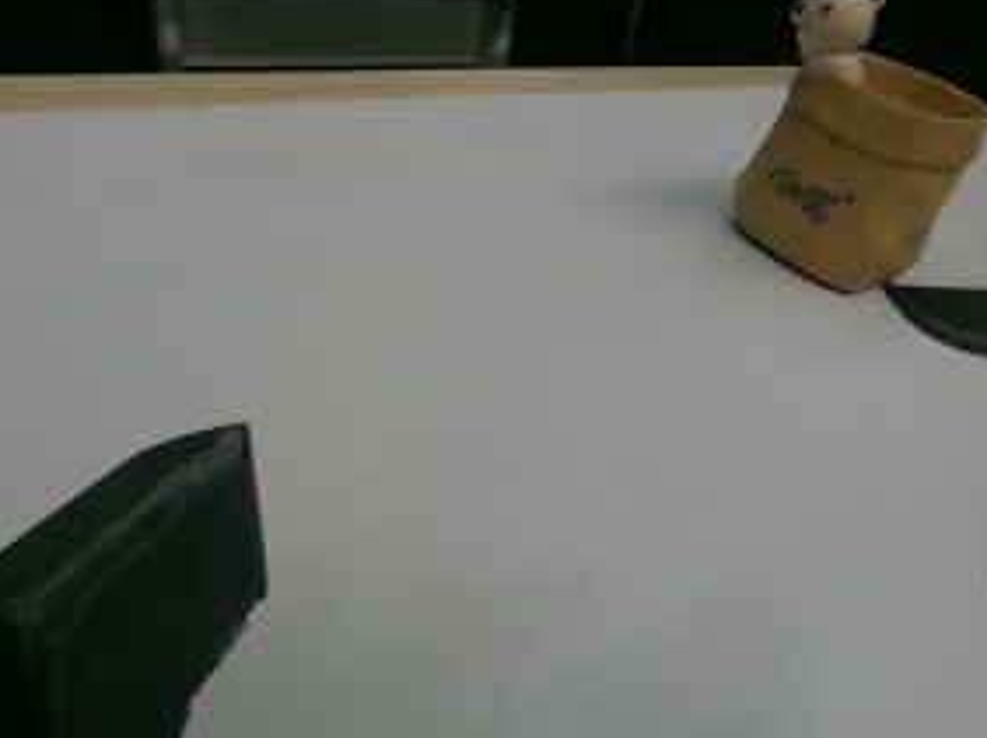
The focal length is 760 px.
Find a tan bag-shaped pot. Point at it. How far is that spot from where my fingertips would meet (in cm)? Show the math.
Where the fingertips would meet: at (628, 452), depth ≈ 11.4 cm
Tan bag-shaped pot: at (869, 148), depth ≈ 28.5 cm
Forward = object depth − fingertip depth = 28.5 − 11.4 = 17.1 cm
Right of the fingertips ≈ 10.6 cm
Down from the fingertips ≈ -10.3 cm
Total distance = √(forward² + right² + down²) = √(17.1² + 10.6² + (-10.3)²) = 22.6 cm
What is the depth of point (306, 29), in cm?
157.5
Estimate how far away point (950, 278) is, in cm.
36.0
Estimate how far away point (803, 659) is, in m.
0.176
